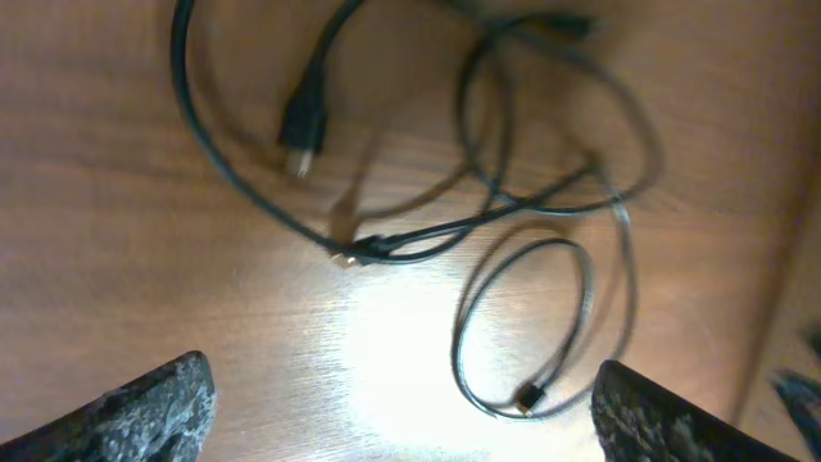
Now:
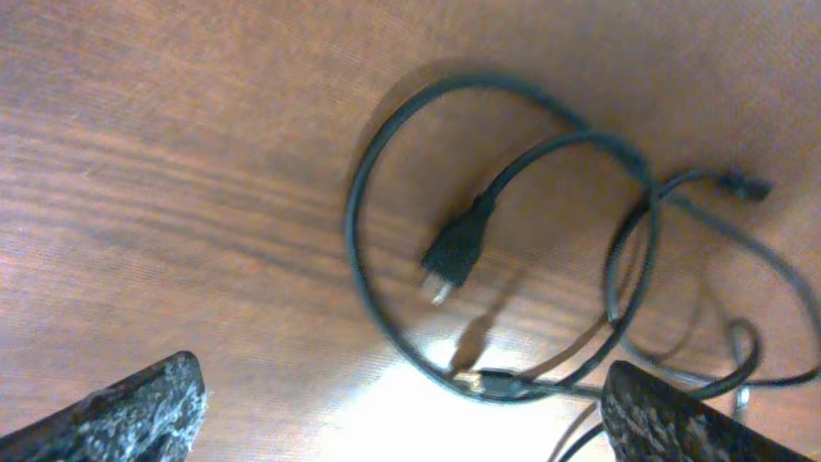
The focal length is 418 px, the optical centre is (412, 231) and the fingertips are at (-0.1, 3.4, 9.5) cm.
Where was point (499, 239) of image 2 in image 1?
[343, 108]
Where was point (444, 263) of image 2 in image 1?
[296, 133]
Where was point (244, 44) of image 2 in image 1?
out of view
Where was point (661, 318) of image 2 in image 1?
[528, 166]
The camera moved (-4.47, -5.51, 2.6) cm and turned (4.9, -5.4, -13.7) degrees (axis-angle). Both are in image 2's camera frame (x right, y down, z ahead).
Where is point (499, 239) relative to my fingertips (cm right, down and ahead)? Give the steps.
Match in image 1: (343, 108)
Lens distortion: small
Corrected for the turn = (343, 108) rotated by (-4.9, 5.4, 13.7) degrees = (410, 139)
Disparity in y = 139 - 239 = -100 px
Pixels from centre = 139 - 231 = -92 px
Depth = (focal length * move down - pixels from centre * move ahead) / disparity = (418 * (-5.51) - (-92) * 2.6) / (-100) = (-2303.18 - (-239.2)) / (-100) = -2063.98 / (-100) = 20.6 cm
Right of the camera = (x - centre x) * depth / focal length = (499 - 412) * 20.6 / 418 = 4.3 cm
Down from the camera = (y - centre y) * depth / focal length = (239 - 231) * 20.6 / 418 = 0.4 cm
Offset = (right, down, depth) - fingertips = (4.3, 0.4, 20.6) - (-0.1, 3.4, 9.5) = (4.4, -3.0, 11.1) cm
Is that point where the fingertips would close? no
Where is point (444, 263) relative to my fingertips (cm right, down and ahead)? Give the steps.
Match in image 1: (296, 133)
Lens distortion: small
Corrected for the turn = (296, 133) rotated by (-4.9, 5.4, 13.7) degrees = (360, 152)
Disparity in y = 152 - 263 = -111 px
Pixels from centre = 152 - 231 = -79 px
Depth = (focal length * move down - pixels from centre * move ahead) / disparity = (418 * (-5.51) - (-79) * 2.6) / (-111) = (-2303.18 - (-205.4)) / (-111) = -2097.78 / (-111) = 18.9 cm
Right of the camera = (x - centre x) * depth / focal length = (444 - 412) * 18.9 / 418 = 1.4 cm
Down from the camera = (y - centre y) * depth / focal length = (263 - 231) * 18.9 / 418 = 1.4 cm
Offset = (right, down, depth) - fingertips = (1.4, 1.4, 18.9) - (-0.1, 3.4, 9.5) = (1.5, -2.0, 9.4) cm
Is that point where the fingertips would close? no
